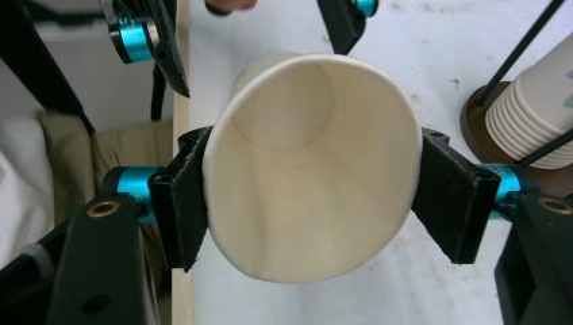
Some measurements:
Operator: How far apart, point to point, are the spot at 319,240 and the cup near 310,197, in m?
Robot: 0.023 meters
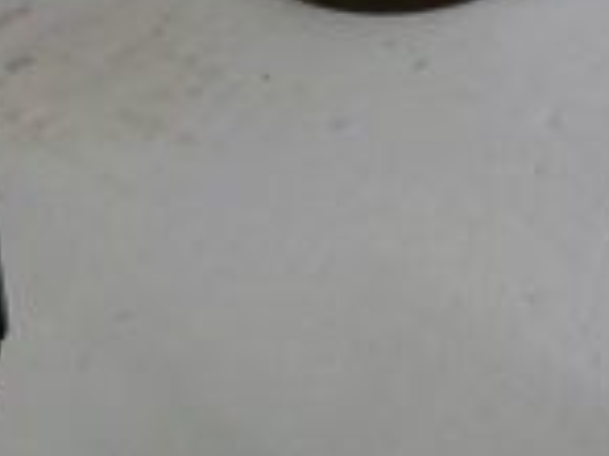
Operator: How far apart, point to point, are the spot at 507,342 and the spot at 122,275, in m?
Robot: 0.092 meters
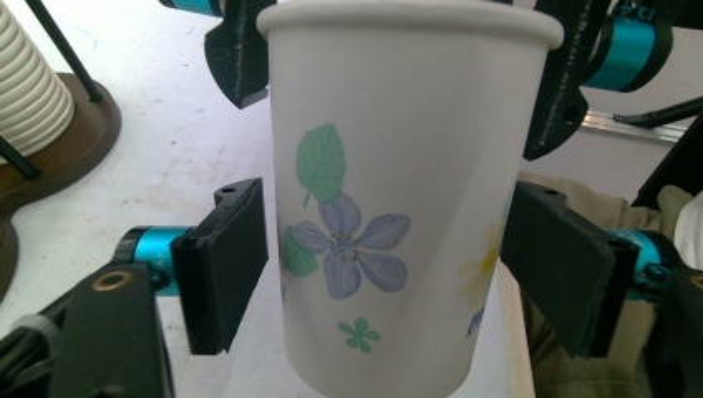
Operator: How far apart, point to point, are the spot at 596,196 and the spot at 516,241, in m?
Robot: 0.277 meters
